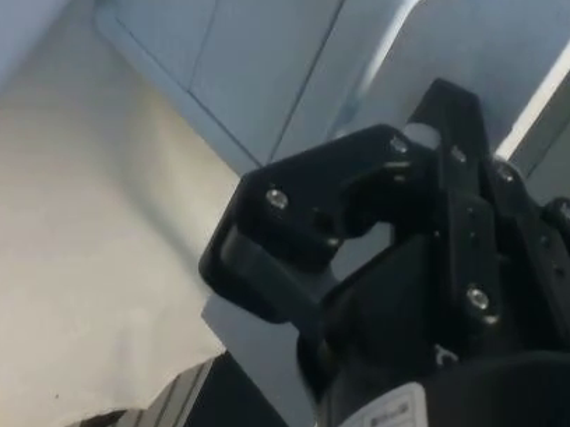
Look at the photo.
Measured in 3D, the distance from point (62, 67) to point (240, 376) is 667 mm.
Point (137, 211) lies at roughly 738 mm from the camera.
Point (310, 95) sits 441 mm from the camera.
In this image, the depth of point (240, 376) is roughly 1152 mm.
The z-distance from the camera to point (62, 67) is 570 mm.
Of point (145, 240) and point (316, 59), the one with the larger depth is point (145, 240).
